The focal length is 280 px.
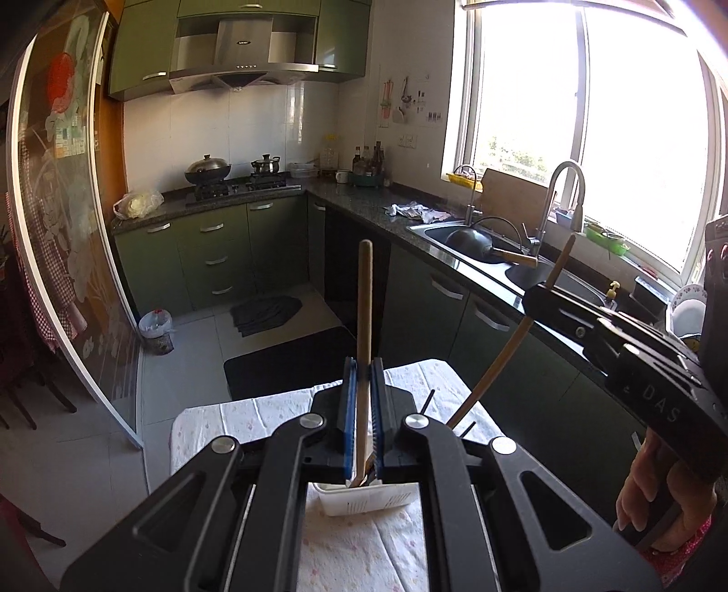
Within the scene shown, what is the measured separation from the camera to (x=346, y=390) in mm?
96

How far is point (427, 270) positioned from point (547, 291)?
0.833 metres

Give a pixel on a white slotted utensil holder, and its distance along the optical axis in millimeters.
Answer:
(369, 499), 262 millimeters

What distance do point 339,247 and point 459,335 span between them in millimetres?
843

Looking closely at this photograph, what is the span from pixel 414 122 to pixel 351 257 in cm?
95.6

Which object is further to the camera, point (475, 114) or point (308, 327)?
point (308, 327)

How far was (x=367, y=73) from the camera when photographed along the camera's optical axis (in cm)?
154.4

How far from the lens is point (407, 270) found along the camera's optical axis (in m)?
1.030

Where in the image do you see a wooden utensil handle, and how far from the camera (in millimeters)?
(364, 319), 123 millimeters

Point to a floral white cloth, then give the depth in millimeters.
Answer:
(255, 419), 444 millimeters

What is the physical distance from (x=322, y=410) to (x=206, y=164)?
5.994 ft

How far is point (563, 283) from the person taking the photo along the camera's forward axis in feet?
2.831

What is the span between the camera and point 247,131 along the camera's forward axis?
67.15 inches

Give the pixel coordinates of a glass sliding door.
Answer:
(59, 228)

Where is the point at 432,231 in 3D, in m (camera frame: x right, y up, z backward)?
(0.285, 0.271, -1.090)

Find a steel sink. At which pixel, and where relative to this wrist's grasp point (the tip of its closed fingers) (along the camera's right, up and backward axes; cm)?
(434,234), offset (29.1, 29.2, -94.6)

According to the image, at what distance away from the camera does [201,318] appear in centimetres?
173.6

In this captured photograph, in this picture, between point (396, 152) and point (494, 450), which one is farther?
point (396, 152)

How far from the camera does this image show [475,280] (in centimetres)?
76.2

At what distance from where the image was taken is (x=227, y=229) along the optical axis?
152.4cm

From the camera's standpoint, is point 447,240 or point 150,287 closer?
point 447,240

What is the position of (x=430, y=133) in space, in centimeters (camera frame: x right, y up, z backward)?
(39.8, 95.9, -139.1)
